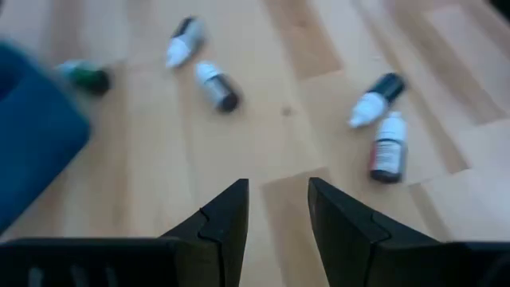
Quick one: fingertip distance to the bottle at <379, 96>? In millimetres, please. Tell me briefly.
The distance from the fingertips to the bottle at <379, 96> is 108 mm.
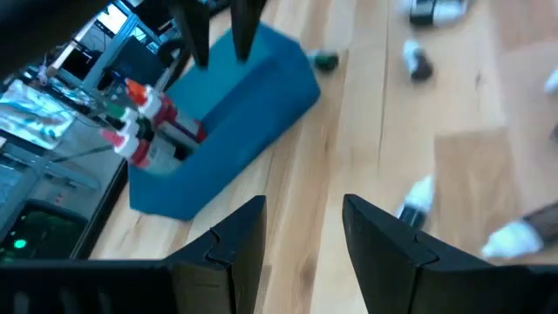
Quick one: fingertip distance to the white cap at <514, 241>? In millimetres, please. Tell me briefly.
The distance from the fingertips to the white cap at <514, 241> is 127 mm.
